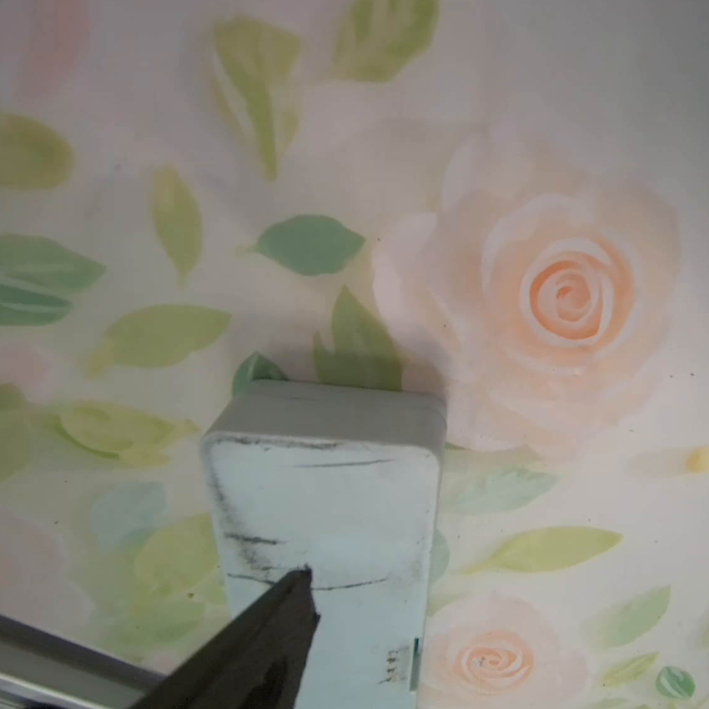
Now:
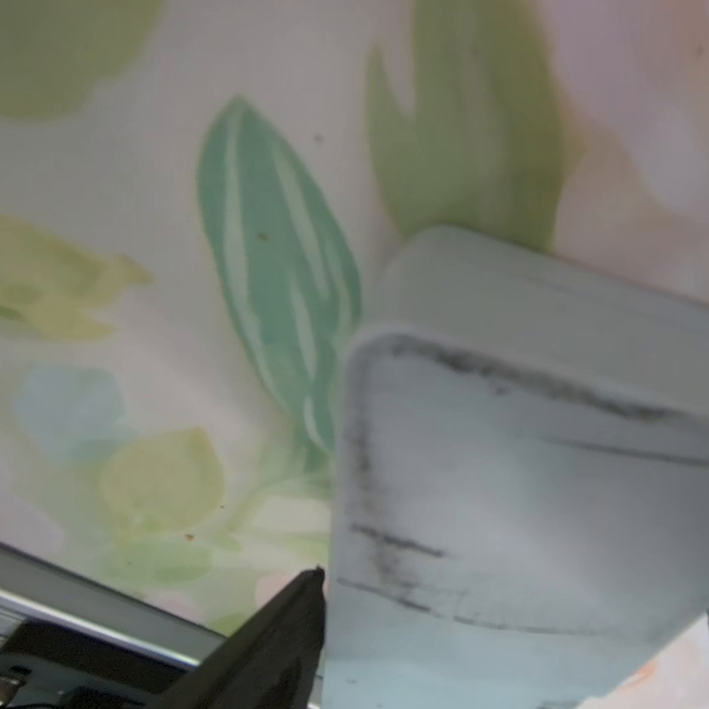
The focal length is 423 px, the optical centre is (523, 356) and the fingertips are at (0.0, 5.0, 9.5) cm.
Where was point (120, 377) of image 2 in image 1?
[168, 485]
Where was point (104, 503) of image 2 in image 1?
[132, 576]
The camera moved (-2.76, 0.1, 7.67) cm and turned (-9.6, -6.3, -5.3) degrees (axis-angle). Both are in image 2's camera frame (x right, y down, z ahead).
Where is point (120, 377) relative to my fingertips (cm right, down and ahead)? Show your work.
Match in image 1: (168, 485)
Lens distortion: small
With the camera's turn undone = (168, 485) rotated by (9.6, 6.3, 5.3) degrees = (243, 376)
Disparity in x = 243 - 120 = 123 px
Pixels from centre = 243 - 523 = -280 px
Depth = (focal length * move right - pixels from centre * move ahead) / disparity = (423 * (-2.76) - (-280) * 7.67) / 123 = (-1167.48 - (-2147.6)) / 123 = 980.12 / 123 = 8.0 cm
Right of the camera = (x - centre x) * depth / focal length = (120 - 523) * 8.0 / 423 = -7.6 cm
Down from the camera = (y - centre y) * depth / focal length = (377 - 356) * 8.0 / 423 = 0.4 cm
Offset = (right, down, depth) - fingertips = (-7.6, 0.4, 8.0) - (0.0, 5.0, 9.5) = (-7.6, -4.6, -1.5) cm
Is that point where the fingertips would close? no
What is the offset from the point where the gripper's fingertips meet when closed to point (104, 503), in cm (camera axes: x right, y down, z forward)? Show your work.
Match in image 1: (132, 576)
Lens distortion: small
With the camera's turn undone = (132, 576) rotated by (9.6, 6.3, 5.3) degrees = (217, 449)
Disparity in x = 217 - 104 = 113 px
Pixels from centre = 217 - 523 = -306 px
Depth = (focal length * move right - pixels from centre * move ahead) / disparity = (423 * (-2.76) - (-306) * 7.67) / 113 = (-1167.48 - (-2347.02)) / 113 = 1179.54 / 113 = 10.4 cm
Right of the camera ≈ -10.3 cm
Down from the camera ≈ 3.4 cm
Offset = (right, down, depth) - fingertips = (-10.3, 3.4, 10.4) - (0.0, 5.0, 9.5) = (-10.3, -1.6, 0.9) cm
Is that point where the fingertips would close? no
